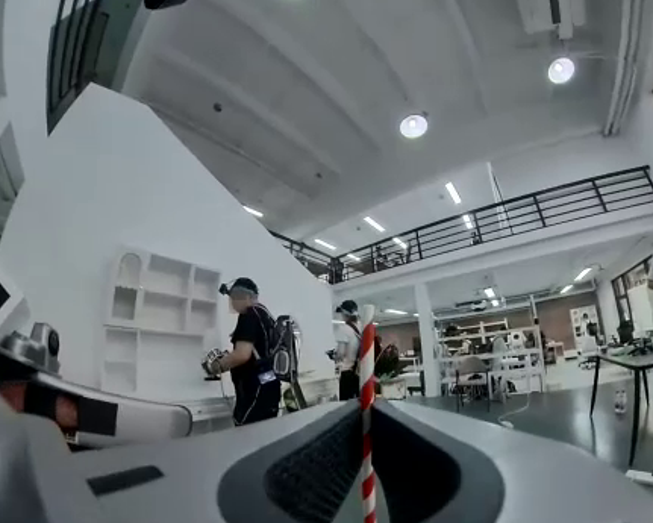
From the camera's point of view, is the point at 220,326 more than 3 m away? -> no
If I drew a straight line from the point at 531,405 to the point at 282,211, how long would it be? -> about 8.75 m
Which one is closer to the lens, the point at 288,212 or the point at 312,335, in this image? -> the point at 312,335
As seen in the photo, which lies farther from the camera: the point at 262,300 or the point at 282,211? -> the point at 282,211
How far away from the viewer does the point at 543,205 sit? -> about 3.16 m
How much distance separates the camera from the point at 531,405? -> about 1.97 m
